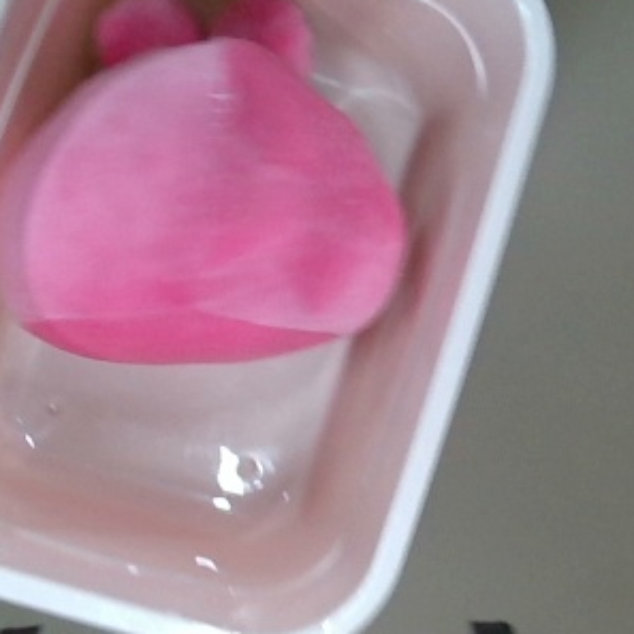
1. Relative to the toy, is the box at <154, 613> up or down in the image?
Down.
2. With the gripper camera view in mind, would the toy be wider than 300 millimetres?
No.
